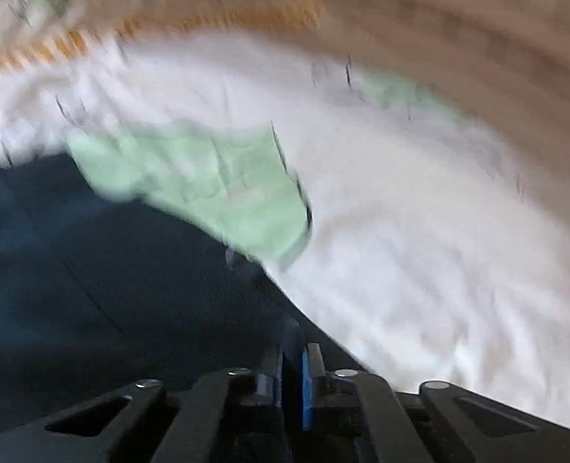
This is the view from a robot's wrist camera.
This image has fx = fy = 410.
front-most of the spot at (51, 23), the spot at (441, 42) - the spot at (51, 23)
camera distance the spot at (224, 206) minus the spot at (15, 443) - 9.8 in
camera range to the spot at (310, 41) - 30.9 in
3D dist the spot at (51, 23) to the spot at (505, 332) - 29.8 in
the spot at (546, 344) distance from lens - 9.1 in
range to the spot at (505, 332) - 9.3 in
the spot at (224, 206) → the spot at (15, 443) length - 10.0 in
